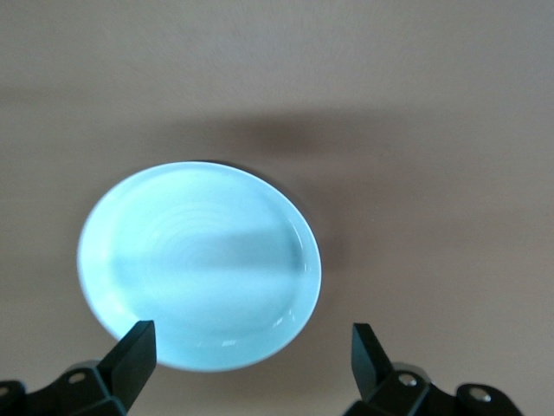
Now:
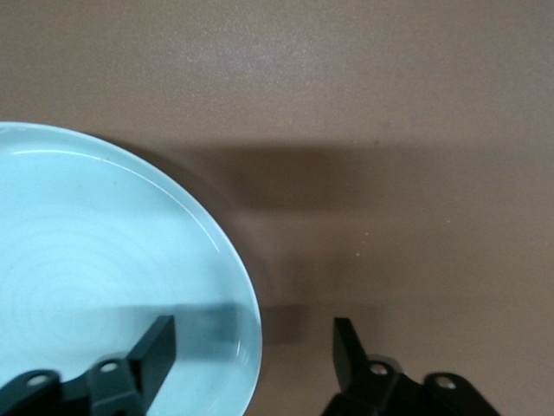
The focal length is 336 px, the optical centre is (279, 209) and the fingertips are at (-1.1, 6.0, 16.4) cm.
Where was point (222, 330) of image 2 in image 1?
[295, 261]
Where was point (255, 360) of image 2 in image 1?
[317, 275]
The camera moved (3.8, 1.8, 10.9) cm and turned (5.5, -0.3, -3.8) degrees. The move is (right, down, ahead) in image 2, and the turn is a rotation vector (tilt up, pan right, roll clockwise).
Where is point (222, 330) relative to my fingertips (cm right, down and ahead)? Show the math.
In image 1: (295, 261)
Lens distortion: small
Corrected for the turn = (295, 261) rotated by (-5.5, 0.3, 3.8) degrees = (292, 296)
Disparity in x = 292 - 222 = 70 px
Pixels from centre = 292 - 279 = 13 px
Depth = (focal length · move right - pixels from centre · move ahead) / disparity = (336 · 3.8 - 13 · 10.9) / 70 = (1276.8 - 141.7) / 70 = 1135.1 / 70 = 16.2 cm
Right of the camera = (x - centre x) · depth / focal length = (222 - 279) · 16.2 / 336 = -2.7 cm
Down from the camera = (y - centre y) · depth / focal length = (330 - 209) · 16.2 / 336 = 5.8 cm
Offset = (right, down, depth) - fingertips = (-2.7, 5.8, 16.2) - (-1.1, 6.0, 16.4) = (-1.6, -0.2, -0.2) cm
Would closing now pinch that exact spot? yes
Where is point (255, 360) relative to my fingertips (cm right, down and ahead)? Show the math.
In image 1: (317, 275)
Lens distortion: small
Corrected for the turn = (317, 275) rotated by (-5.5, 0.3, 3.8) degrees = (314, 312)
Disparity in x = 314 - 255 = 59 px
Pixels from centre = 314 - 279 = 35 px
Depth = (focal length · move right - pixels from centre · move ahead) / disparity = (336 · 3.8 - 35 · 10.9) / 59 = (1276.8 - 381.5) / 59 = 895.3 / 59 = 15.2 cm
Right of the camera = (x - centre x) · depth / focal length = (255 - 279) · 15.2 / 336 = -1.1 cm
Down from the camera = (y - centre y) · depth / focal length = (360 - 209) · 15.2 / 336 = 6.8 cm
Offset = (right, down, depth) - fingertips = (-1.1, 6.8, 15.2) - (-1.1, 6.0, 16.4) = (0.0, 0.8, -1.2) cm
Would closing now pinch that exact spot? yes
